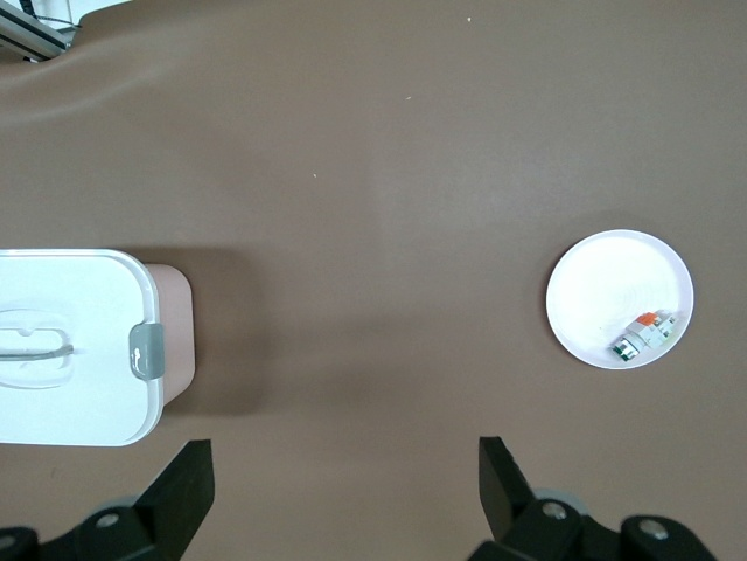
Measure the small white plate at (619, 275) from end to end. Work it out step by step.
True span ≈ 18.6 cm
Edges: (546, 299), (693, 299)
Apparent span = 693 - 546 = 147 px
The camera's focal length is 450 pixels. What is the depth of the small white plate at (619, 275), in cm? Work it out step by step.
Distance = focal length · true span / apparent span = 450 · 18.6 / 147 = 56.9 cm
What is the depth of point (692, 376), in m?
0.603
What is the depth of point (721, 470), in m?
0.608
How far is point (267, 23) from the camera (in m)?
0.633
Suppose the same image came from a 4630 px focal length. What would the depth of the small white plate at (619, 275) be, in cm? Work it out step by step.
Distance = focal length · true span / apparent span = 4630 · 18.6 / 147 = 585.8 cm
